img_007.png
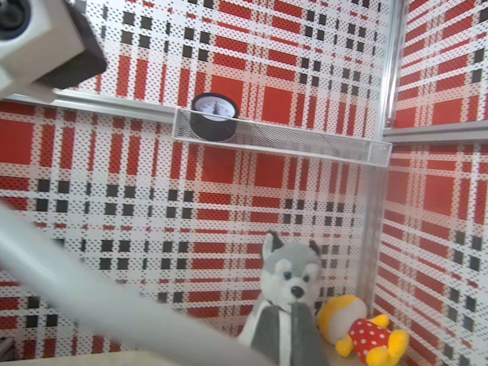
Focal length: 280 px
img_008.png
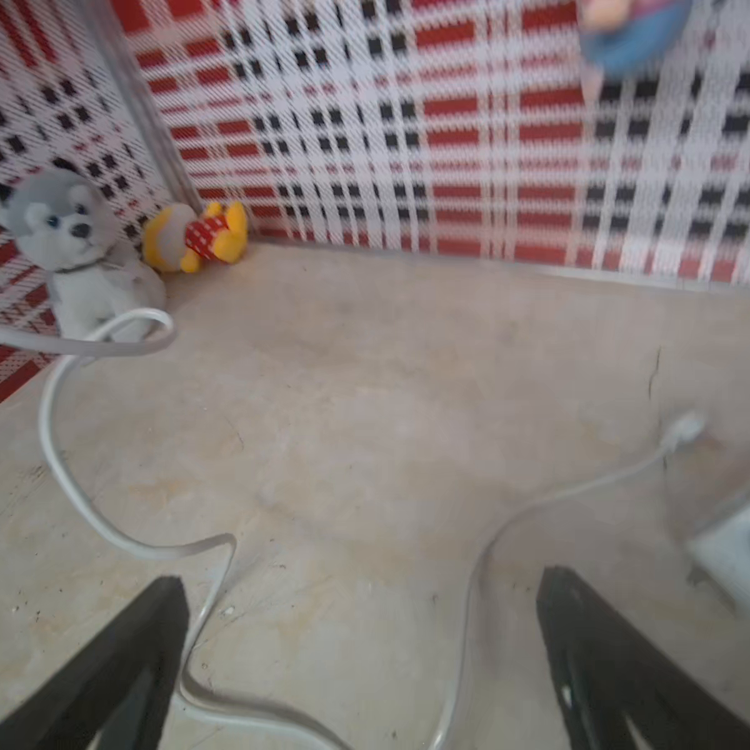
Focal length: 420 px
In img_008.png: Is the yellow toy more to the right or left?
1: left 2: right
1
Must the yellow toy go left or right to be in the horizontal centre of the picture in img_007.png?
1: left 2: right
1
